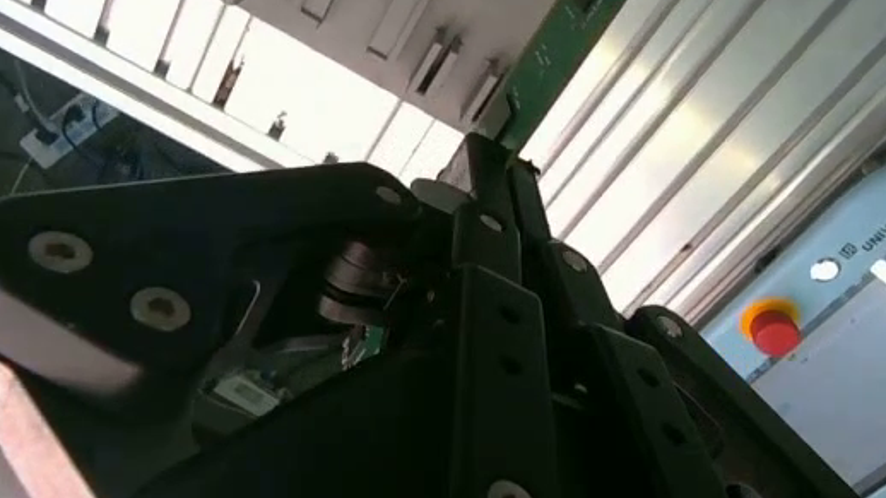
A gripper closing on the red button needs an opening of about 2.8 cm.
